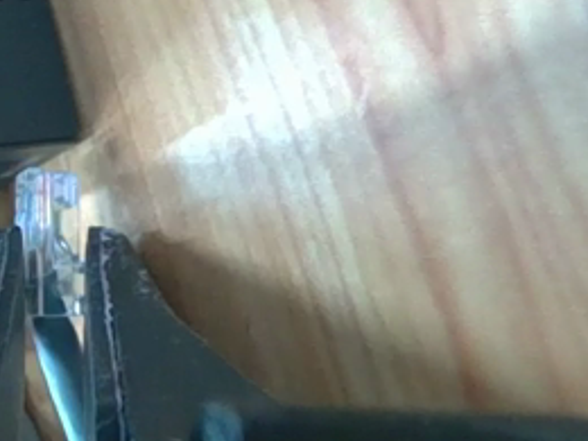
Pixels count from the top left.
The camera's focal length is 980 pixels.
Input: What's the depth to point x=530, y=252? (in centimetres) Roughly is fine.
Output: 10
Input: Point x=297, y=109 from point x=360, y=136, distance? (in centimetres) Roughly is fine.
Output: 1
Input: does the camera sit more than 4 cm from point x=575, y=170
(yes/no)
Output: Yes.
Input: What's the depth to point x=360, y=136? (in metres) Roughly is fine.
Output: 0.11
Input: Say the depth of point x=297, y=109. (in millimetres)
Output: 117
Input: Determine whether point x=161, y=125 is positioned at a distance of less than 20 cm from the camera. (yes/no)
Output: Yes.
